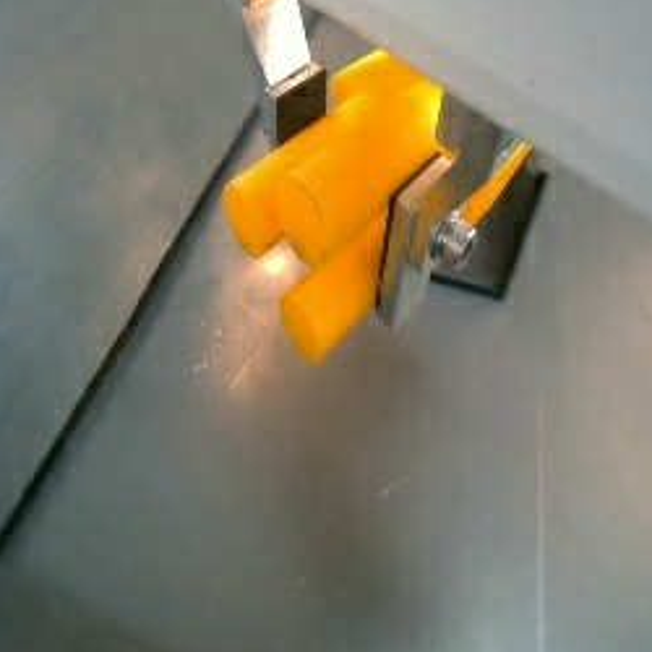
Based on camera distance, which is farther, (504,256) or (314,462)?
(504,256)

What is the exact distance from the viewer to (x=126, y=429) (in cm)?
22.8

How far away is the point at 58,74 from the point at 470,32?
11.31 inches

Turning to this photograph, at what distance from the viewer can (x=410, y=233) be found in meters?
0.103

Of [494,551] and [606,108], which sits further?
[494,551]

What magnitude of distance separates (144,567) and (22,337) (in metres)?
0.114

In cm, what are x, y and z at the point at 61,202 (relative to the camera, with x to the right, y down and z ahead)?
(-15.9, -5.6, 24.1)

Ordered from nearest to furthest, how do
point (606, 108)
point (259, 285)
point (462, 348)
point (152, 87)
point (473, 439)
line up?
point (606, 108), point (473, 439), point (462, 348), point (259, 285), point (152, 87)

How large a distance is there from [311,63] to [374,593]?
169mm

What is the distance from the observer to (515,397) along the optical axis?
23.5cm

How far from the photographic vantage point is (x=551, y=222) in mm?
304

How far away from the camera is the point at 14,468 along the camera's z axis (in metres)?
0.200

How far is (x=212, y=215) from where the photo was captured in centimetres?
31.4

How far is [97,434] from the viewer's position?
226 millimetres

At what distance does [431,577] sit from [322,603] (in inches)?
2.04

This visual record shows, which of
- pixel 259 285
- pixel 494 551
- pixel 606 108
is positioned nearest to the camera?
pixel 606 108

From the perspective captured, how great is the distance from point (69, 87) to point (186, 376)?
16.2 cm

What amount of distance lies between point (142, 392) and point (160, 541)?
70mm

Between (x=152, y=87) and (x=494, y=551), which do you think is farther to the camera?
(x=152, y=87)

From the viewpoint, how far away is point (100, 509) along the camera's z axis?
20.6cm

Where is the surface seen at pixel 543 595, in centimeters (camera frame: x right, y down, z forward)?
(9.9, 9.2, 18.6)

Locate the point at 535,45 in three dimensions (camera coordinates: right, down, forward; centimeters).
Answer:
(3.0, -3.0, 5.8)

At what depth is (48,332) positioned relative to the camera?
0.730 feet
